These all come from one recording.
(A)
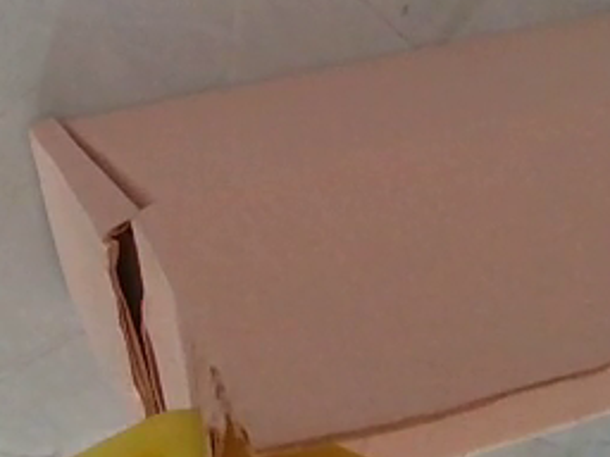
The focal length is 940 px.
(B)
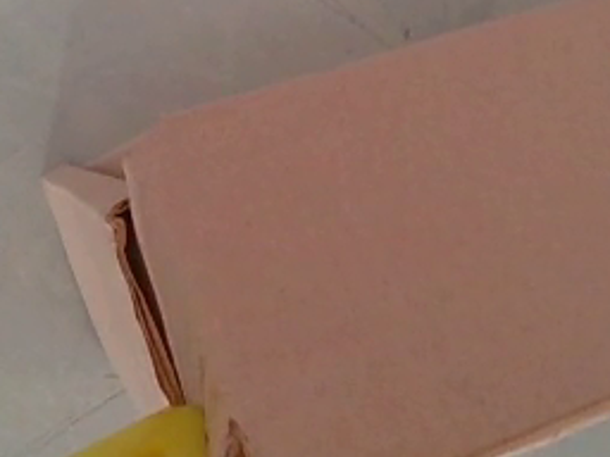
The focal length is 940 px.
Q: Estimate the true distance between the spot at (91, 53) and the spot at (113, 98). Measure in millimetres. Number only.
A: 10
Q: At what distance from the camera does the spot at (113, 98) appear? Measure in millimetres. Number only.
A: 187
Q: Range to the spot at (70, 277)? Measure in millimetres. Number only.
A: 190
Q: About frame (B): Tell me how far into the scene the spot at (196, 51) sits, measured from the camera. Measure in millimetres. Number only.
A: 192
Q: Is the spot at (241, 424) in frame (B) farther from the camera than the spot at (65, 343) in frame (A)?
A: No
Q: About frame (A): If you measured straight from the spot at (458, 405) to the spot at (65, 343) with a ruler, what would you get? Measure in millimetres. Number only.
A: 143
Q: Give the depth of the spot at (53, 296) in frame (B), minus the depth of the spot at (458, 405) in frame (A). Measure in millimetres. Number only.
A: 102
